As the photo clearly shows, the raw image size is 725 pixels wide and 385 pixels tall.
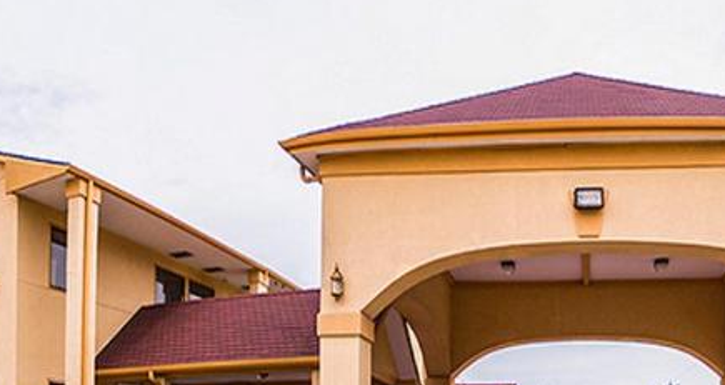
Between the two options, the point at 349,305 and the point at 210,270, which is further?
the point at 210,270

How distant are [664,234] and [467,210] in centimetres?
259

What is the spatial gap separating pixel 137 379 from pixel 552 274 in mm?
7721

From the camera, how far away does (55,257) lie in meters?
24.0

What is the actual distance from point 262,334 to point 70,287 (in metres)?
3.34

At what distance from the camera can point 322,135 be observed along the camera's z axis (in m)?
17.8

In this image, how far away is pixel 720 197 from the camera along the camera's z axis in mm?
16875

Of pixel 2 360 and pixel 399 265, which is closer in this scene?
pixel 399 265

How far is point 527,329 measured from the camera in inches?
961

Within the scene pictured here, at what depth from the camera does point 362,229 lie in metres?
17.9

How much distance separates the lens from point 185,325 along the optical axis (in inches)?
960

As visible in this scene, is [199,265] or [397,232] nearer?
[397,232]

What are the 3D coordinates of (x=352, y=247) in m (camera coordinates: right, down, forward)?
(-0.13, 0.75, 17.98)

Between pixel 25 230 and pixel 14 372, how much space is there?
2.45m

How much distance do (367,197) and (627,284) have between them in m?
7.80

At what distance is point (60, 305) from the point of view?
23.9 meters

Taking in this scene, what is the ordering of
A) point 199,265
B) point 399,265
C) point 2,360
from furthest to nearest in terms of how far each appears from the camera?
point 199,265 → point 2,360 → point 399,265

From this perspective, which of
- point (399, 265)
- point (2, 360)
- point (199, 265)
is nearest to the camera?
point (399, 265)

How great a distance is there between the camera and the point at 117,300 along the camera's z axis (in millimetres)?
25323

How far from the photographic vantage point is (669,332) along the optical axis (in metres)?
23.9

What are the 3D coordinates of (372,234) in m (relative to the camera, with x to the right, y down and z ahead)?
(0.14, 0.56, 17.89)

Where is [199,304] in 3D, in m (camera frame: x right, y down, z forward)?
(-3.09, 2.12, 25.22)

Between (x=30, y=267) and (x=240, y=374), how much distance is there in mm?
4066
